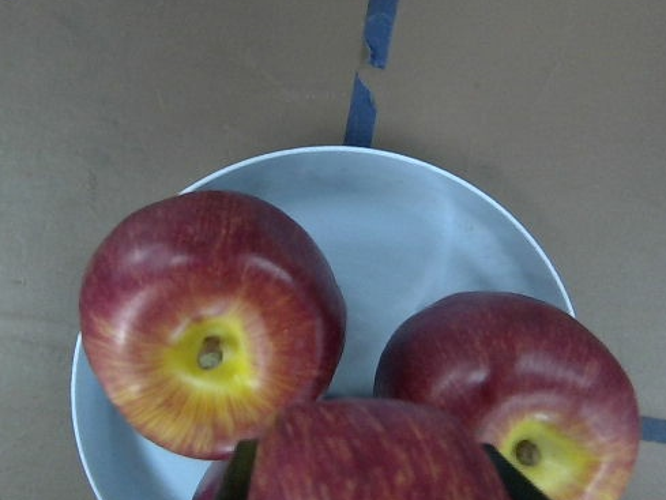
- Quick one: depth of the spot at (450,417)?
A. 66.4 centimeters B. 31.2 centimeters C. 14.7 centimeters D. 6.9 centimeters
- C. 14.7 centimeters
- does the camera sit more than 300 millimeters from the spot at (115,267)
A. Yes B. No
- B. No
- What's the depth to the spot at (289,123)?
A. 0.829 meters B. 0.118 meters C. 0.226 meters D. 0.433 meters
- C. 0.226 meters
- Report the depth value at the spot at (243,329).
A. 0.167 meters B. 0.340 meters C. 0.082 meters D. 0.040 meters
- A. 0.167 meters
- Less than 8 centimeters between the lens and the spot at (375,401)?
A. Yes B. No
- B. No
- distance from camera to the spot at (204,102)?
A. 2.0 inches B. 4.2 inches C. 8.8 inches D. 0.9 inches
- C. 8.8 inches
